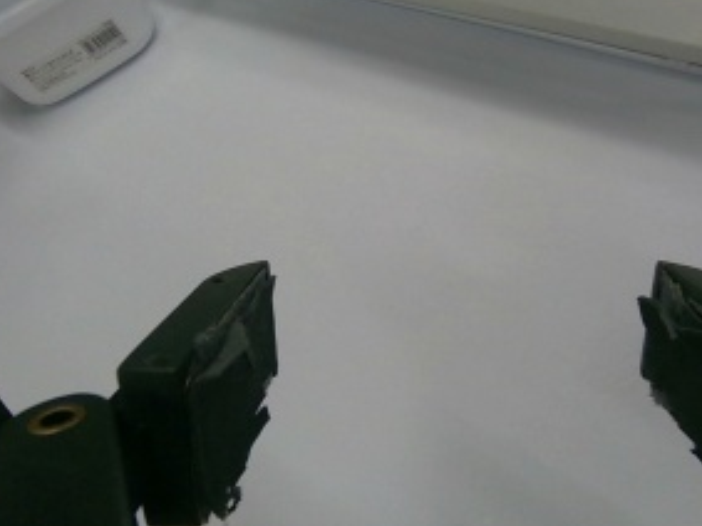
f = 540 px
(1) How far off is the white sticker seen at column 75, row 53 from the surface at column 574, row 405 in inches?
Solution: 14.5
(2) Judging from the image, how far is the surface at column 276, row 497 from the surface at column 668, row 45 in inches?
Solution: 9.8
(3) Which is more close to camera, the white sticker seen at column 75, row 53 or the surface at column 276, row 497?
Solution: surface at column 276, row 497
